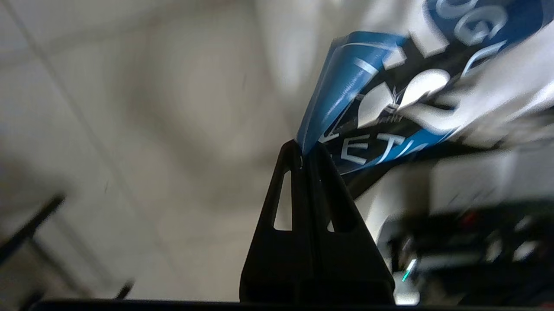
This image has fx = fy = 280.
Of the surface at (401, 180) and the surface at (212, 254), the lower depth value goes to the surface at (401, 180).
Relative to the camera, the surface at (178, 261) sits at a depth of nine hundred eighteen millimetres.
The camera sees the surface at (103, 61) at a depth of five hundred ninety-seven millimetres.
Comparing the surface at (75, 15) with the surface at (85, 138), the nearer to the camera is the surface at (75, 15).
